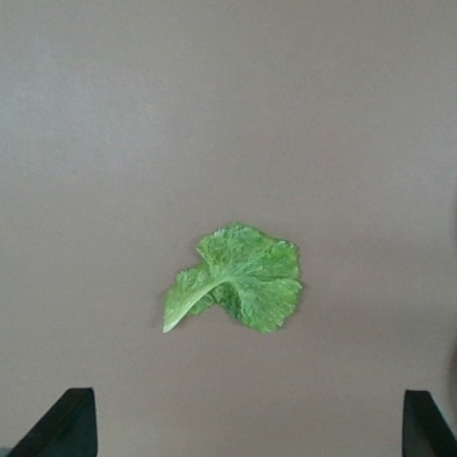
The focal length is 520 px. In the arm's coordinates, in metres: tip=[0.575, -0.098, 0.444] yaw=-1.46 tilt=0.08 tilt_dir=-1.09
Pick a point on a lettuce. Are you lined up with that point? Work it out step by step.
Lettuce: pixel (246, 274)
Where the gripper would land: (244, 255)
Offset right in the image ≈ 0.003 m
Offset up in the image ≈ -0.021 m
Image right, in the arm's axes = (cos(yaw), sin(yaw)) = (cos(-1.46), sin(-1.46)) = (0.111, -0.994)
Image up, in the arm's axes = (-sin(yaw), cos(yaw)) = (0.994, 0.111)
Move = offset right × image right + offset up × image up = 0.003 × (0.111, -0.994) + (-0.021) × (0.994, 0.111) = (-0.021, -0.005) m
New position = tip + move = (0.575, -0.098) + (-0.021, -0.005) = (0.554, -0.103) m
Length of the move = √((-0.021)² + (-0.005)²) = 0.022 m
Lined up (within 0.02 m)? 0.022 ≥ 0.02, so no
